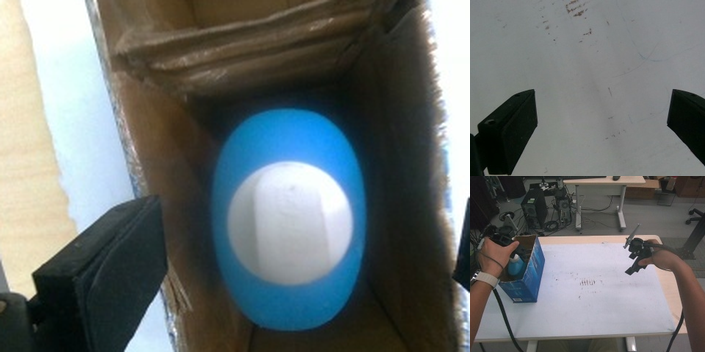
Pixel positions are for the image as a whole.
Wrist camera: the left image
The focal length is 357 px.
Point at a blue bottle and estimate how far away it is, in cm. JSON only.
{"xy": [289, 229], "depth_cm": 8.9}
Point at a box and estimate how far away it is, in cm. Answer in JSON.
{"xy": [410, 156], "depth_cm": 13.5}
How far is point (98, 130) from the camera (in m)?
0.291
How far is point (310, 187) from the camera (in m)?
0.088
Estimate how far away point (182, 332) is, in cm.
12.7
